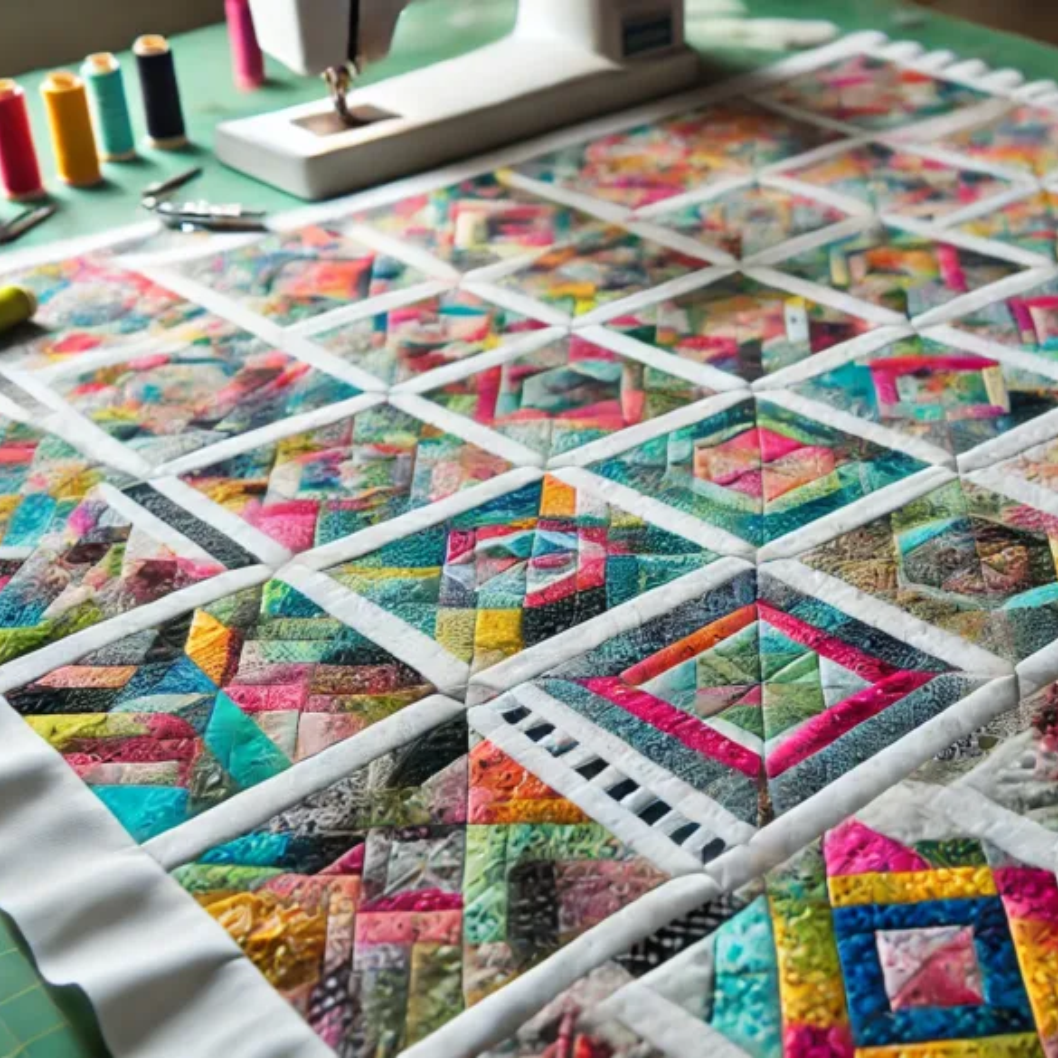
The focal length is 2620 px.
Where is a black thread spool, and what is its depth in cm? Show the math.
Position in the image: (160, 93)
Endpoints: (149, 33), (169, 149)
Span in pixels = √((169 − 149)² + (149 − 33)²) = 118 px
Real span ≈ 5.8 cm
Depth = focal length × real span ÷ span in pixels = 2620 × 5.8 ÷ 118 = 128.8 cm
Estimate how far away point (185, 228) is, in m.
1.218
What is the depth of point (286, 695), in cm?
90.9
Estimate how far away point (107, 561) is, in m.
0.972
